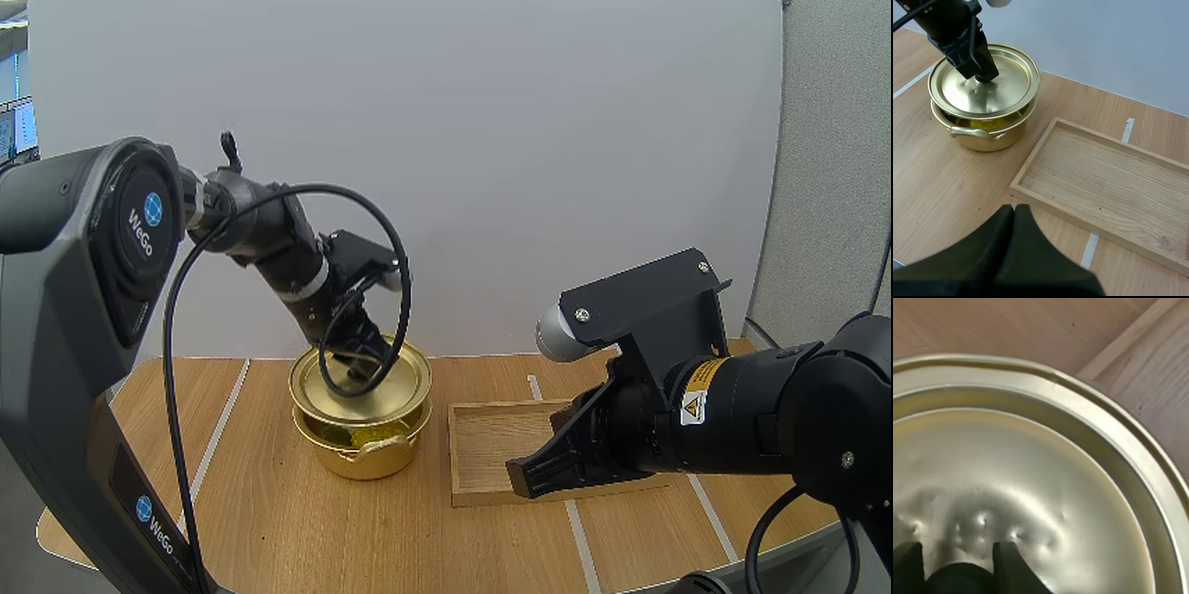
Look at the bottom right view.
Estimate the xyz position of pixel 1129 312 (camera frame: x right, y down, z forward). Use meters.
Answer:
(0.054, -0.083, 0.254)

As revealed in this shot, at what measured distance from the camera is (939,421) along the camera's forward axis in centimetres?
14.8

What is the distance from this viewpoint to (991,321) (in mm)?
250

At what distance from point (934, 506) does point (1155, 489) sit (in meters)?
0.081

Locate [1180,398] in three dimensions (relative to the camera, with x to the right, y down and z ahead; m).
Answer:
(0.078, -0.026, 0.232)

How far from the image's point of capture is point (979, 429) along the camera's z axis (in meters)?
0.150

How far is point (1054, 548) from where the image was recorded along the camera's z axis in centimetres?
14.6

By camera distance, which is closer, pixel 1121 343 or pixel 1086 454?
pixel 1086 454

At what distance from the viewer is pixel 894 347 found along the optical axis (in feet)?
0.800

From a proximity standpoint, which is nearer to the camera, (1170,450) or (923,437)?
(923,437)

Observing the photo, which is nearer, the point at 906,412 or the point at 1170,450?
the point at 906,412

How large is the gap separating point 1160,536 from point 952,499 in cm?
7.8

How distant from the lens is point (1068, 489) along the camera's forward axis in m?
0.150

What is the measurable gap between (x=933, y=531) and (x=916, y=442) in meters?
0.034

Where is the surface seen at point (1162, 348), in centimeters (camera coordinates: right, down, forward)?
(7.0, -5.7, 23.9)

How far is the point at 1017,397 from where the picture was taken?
0.485 ft

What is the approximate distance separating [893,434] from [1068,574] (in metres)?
0.084

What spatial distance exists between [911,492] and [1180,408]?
15.8 cm

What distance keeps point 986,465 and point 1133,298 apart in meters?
0.167

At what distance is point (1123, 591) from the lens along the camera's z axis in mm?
146

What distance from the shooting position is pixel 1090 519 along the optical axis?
0.149 m
